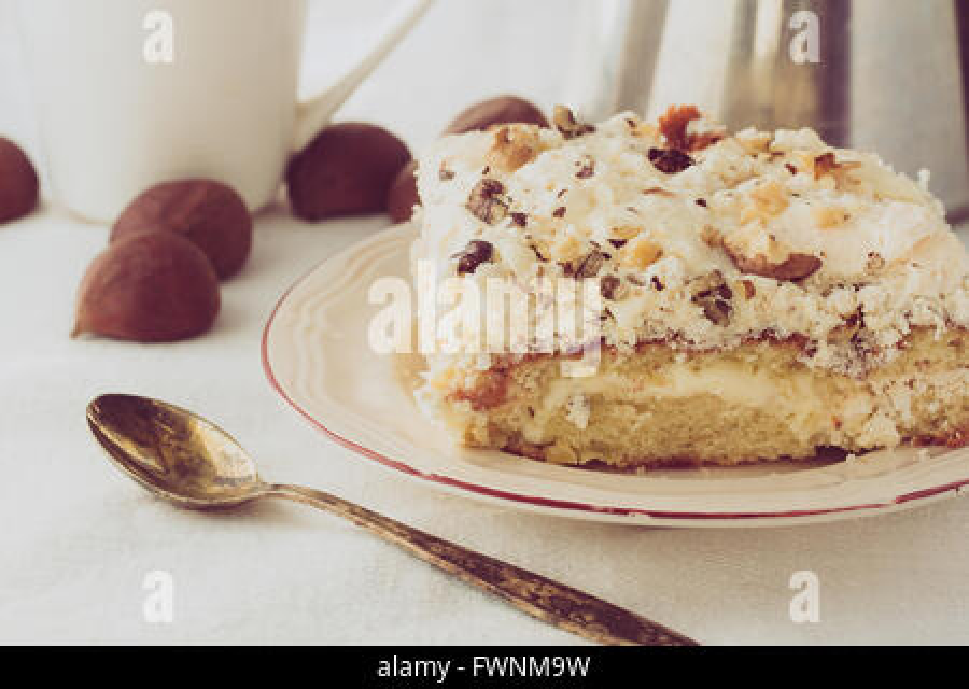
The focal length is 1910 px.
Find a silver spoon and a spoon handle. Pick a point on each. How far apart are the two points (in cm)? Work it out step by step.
Silver spoon: at (235, 481), depth ≈ 36.9 cm
Spoon handle: at (502, 580), depth ≈ 34.0 cm
Gap in the image plane ≈ 5.4 cm
Depth gap = 36.9 - 34.0 = 2.9 cm
Distance = √(gap in the image plane² + depth gap²) = √(5.4² + 2.9²) = 6.1 cm
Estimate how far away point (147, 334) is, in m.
0.428
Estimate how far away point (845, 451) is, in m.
0.369
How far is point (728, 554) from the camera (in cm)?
35.4
